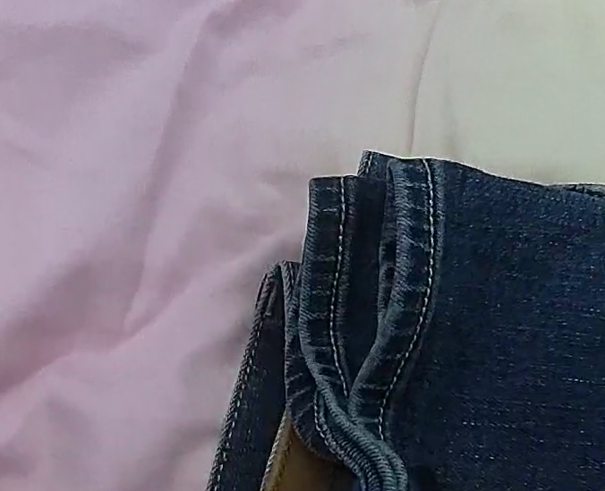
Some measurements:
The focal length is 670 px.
If I'm looking through this camera, how far away is the surface at x=585, y=126?
About 24cm
Camera distance of the surface at x=422, y=129?
About 24cm
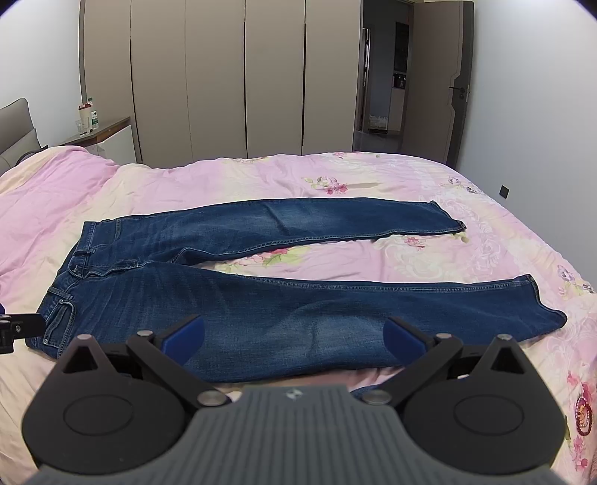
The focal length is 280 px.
If I'm looking through this camera, how far away is the surface at x=165, y=66?
About 156cm
Camera distance of the surface at x=80, y=164?
About 84cm
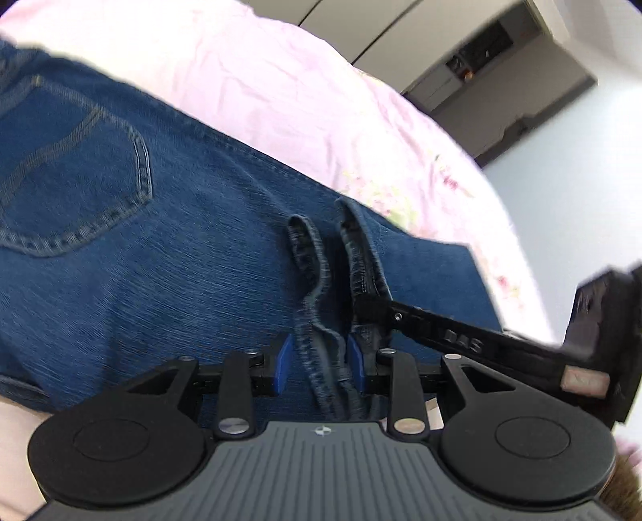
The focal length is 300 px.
If I'm looking through this camera, how far away is the surface at x=279, y=324?
About 20cm
Camera distance of the surface at x=147, y=193?
About 17cm
